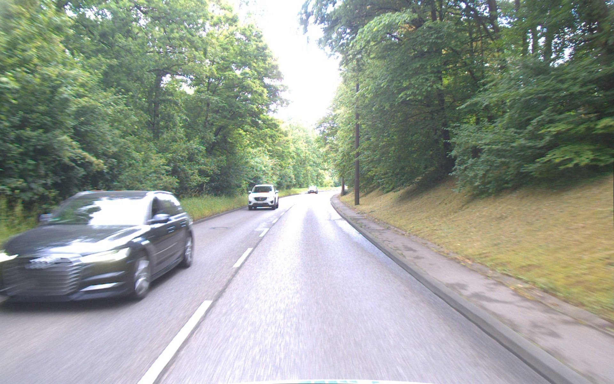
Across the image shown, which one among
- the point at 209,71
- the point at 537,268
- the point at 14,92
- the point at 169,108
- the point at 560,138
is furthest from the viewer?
the point at 169,108

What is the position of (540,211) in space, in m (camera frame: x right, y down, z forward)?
(5.26, 0.49, 11.86)

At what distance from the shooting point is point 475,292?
7.14 metres

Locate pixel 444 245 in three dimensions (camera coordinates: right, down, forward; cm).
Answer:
(306, 124, 1192)

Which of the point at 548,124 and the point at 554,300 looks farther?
the point at 548,124

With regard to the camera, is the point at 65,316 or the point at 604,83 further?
the point at 604,83

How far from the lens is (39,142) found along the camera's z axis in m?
11.6

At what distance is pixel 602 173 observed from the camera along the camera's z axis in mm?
12023

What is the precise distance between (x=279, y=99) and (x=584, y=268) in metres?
34.6

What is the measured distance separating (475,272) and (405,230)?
7.86m

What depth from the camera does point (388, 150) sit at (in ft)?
99.0

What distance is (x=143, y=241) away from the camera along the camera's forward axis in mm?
7445

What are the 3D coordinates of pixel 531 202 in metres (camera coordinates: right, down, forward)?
(5.58, 0.32, 13.11)

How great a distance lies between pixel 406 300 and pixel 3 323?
16.5 feet

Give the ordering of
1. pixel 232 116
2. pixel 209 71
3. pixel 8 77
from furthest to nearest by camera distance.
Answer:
pixel 232 116 → pixel 209 71 → pixel 8 77

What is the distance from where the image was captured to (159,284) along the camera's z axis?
793 centimetres

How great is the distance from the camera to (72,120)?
46.8 feet

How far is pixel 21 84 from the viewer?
1054 cm

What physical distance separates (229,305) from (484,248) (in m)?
5.75

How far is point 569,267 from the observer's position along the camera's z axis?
7.36 meters

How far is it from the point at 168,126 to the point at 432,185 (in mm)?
15089

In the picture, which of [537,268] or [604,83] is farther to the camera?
[604,83]

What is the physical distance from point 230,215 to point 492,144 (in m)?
16.6
